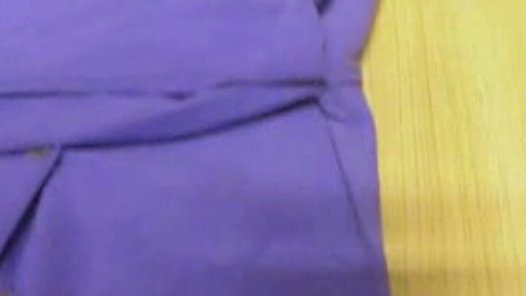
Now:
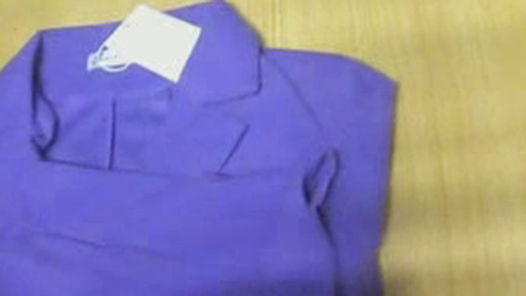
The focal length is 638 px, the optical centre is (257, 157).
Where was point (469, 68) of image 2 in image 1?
out of view
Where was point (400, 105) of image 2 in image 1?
out of view
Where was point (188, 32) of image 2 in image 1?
out of view
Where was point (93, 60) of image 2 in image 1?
out of view
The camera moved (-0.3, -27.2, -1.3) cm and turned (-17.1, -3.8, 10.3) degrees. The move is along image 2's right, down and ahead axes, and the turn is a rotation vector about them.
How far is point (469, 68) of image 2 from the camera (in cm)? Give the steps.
In image 1: out of view, so can't triangulate
Depth by eye ~ 43.6 cm
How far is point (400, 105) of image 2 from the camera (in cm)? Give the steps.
In image 1: out of view, so can't triangulate
Depth by eye ~ 43.4 cm
